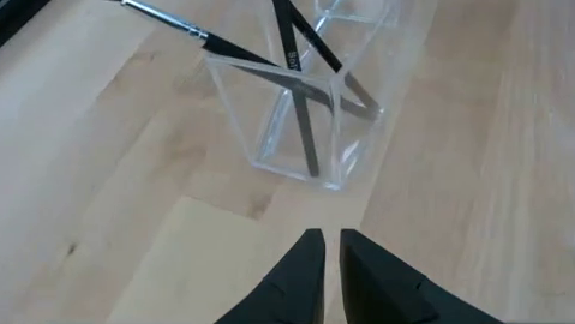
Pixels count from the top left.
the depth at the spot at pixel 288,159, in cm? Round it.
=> 21 cm
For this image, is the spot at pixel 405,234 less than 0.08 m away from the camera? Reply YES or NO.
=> NO
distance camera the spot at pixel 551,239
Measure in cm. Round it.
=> 17 cm
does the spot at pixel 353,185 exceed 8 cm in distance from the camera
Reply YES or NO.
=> YES
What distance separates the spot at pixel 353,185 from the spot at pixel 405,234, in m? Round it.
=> 0.04 m
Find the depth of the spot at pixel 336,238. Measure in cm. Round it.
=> 19 cm
